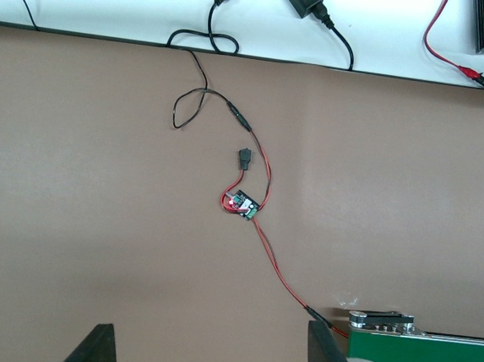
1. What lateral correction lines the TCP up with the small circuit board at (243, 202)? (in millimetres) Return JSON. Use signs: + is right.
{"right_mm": 27}
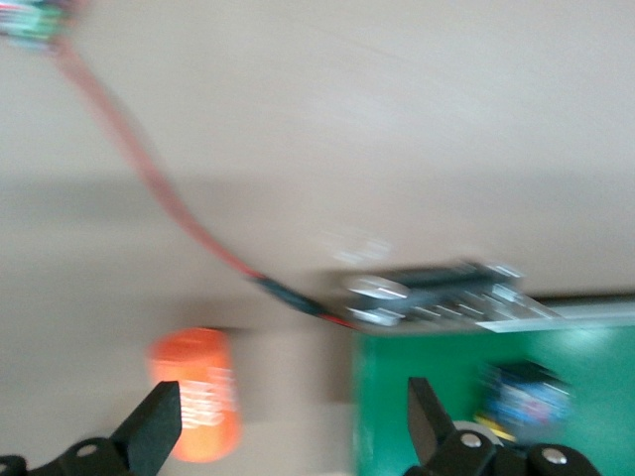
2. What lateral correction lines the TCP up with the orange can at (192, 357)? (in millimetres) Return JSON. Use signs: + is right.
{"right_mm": -74}
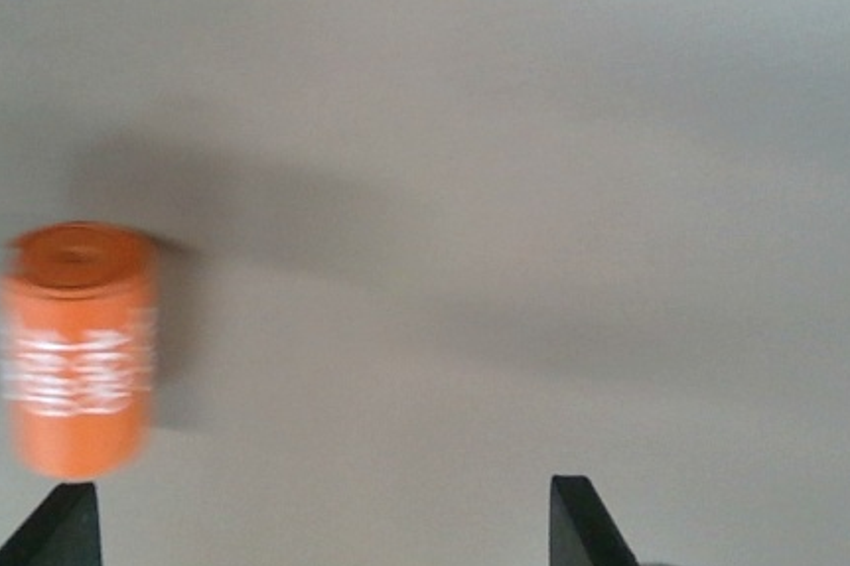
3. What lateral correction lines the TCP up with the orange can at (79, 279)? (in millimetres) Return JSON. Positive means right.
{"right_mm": -84}
